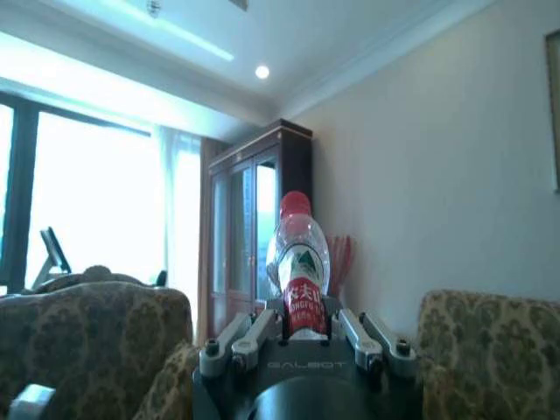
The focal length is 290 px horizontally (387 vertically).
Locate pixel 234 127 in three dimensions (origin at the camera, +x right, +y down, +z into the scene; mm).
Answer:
(-608, -786, 3482)

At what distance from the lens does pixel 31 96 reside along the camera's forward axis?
2.96 meters

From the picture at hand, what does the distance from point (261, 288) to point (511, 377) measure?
1917mm

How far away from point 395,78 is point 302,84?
1077 millimetres

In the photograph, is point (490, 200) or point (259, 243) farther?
point (259, 243)

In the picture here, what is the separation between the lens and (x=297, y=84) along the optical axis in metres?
3.05

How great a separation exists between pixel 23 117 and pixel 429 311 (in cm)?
394.1

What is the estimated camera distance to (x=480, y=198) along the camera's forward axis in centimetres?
174.9

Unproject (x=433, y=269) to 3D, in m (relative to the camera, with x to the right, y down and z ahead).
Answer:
(1.007, 0.285, 1.925)

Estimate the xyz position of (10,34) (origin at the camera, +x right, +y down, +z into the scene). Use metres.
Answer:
(-2.025, -0.985, 2.102)

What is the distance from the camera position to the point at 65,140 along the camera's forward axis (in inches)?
123.17

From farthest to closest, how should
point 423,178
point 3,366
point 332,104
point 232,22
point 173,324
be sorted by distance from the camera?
point 332,104 > point 232,22 > point 423,178 > point 173,324 > point 3,366

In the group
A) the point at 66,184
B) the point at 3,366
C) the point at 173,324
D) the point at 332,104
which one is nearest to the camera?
the point at 3,366

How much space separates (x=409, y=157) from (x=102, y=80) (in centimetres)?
271.9

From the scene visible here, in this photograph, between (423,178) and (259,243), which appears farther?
(259,243)

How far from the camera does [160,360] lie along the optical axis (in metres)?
1.56

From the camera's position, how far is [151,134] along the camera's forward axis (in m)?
3.62

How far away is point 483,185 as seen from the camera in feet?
5.72

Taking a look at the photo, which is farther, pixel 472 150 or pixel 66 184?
pixel 66 184

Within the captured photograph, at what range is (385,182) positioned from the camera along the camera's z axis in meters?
2.24

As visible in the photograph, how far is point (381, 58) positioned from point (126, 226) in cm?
310.3

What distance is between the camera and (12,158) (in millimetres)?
2849

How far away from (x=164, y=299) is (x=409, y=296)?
1.65 meters
